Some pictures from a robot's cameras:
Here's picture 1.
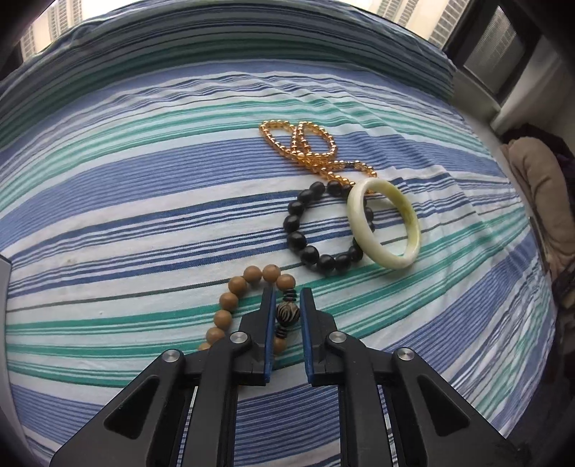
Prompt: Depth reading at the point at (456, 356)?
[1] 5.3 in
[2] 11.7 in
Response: [1]

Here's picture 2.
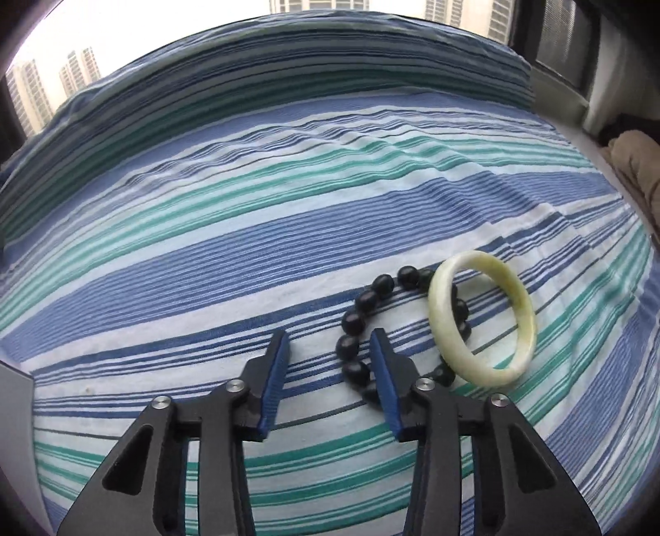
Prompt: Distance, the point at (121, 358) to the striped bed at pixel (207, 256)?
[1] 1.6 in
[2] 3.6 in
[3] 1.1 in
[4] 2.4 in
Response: [2]

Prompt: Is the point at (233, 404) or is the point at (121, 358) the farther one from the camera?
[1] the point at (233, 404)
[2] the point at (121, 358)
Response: [2]

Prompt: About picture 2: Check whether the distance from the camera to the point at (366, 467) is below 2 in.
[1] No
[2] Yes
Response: [1]

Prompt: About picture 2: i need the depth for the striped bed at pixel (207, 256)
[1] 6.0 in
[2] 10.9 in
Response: [1]

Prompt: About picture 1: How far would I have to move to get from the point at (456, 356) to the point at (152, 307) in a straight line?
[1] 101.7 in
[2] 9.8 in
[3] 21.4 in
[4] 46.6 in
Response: [2]

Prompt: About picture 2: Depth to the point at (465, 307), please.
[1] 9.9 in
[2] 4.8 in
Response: [2]

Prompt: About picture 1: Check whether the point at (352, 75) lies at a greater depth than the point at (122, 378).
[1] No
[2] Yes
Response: [2]

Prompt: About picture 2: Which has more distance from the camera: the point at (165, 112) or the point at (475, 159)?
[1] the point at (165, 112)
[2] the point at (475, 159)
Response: [1]

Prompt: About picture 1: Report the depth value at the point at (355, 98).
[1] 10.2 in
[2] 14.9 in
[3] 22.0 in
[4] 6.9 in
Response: [1]

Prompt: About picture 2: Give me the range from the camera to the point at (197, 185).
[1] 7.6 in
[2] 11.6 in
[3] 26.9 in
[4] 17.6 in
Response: [1]

